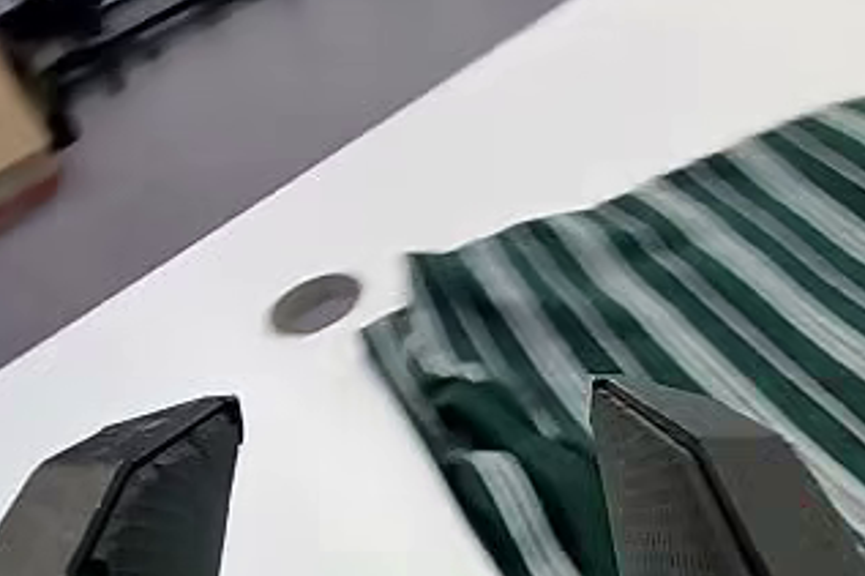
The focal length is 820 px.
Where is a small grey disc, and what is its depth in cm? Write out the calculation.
Position in the image: (320, 304)
Edges: (272, 326), (362, 281)
Size in the image = sqrt((362 - 272)^2 + (326 - 281)^2) = 101 px
Real size ≈ 5.1 cm
Depth = focal length * real size / size in the image = 820 * 5.1 / 101 = 41.4 cm
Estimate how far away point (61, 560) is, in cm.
6.4
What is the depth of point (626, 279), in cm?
34.5
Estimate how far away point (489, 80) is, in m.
0.553
